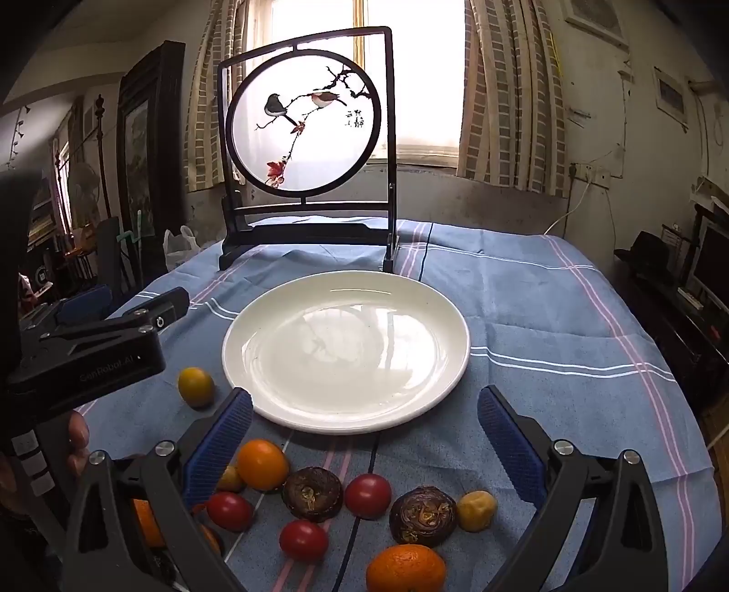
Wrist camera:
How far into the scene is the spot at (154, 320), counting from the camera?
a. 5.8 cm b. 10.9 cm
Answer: b
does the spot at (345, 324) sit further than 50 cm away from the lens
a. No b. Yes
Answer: a
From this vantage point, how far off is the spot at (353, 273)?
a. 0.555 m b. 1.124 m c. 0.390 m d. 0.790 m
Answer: c
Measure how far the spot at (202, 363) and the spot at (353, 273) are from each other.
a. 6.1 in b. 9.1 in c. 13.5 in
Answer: b
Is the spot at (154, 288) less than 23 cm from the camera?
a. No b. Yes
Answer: a
